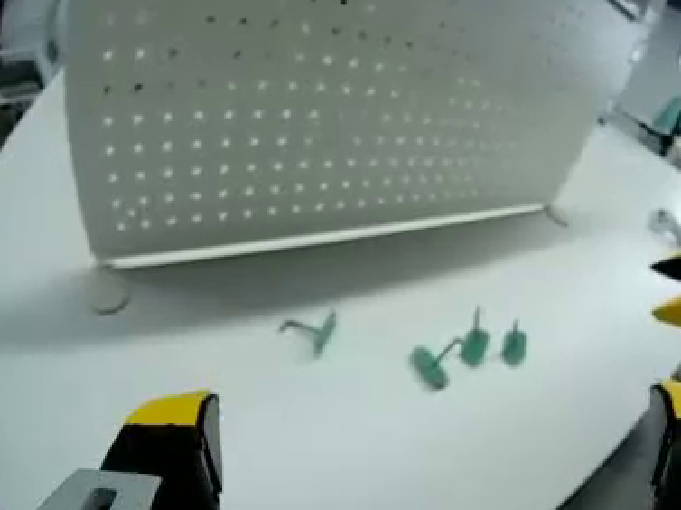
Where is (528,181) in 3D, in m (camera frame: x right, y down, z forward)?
(0.294, -0.114, 0.546)

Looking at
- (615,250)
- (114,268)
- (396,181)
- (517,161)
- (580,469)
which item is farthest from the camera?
(615,250)

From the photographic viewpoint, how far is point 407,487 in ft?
0.814

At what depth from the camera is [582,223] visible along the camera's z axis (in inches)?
24.46

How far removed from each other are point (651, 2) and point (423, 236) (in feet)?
16.538

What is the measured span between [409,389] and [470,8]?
0.359 metres

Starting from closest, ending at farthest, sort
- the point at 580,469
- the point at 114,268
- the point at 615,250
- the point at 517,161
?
the point at 580,469, the point at 114,268, the point at 517,161, the point at 615,250

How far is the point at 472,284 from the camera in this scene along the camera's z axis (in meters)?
0.435

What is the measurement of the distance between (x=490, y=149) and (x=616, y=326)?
30.2 cm

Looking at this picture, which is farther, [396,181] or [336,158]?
[396,181]

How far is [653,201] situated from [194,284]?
115.2 centimetres

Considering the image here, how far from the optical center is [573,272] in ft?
1.615

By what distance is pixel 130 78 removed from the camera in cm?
23.7

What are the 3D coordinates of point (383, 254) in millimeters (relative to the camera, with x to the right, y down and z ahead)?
(51, -1, 449)

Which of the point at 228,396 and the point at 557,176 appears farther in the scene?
the point at 557,176

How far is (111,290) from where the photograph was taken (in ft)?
1.067

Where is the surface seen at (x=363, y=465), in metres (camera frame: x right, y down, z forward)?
(0.009, 0.158, 0.259)

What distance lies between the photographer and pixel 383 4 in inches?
10.66

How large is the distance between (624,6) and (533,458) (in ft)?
15.198

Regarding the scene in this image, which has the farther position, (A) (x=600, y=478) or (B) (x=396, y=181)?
(B) (x=396, y=181)

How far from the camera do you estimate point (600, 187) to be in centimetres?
79.4

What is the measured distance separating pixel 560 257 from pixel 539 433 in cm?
32.1

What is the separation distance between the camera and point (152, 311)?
0.323 meters
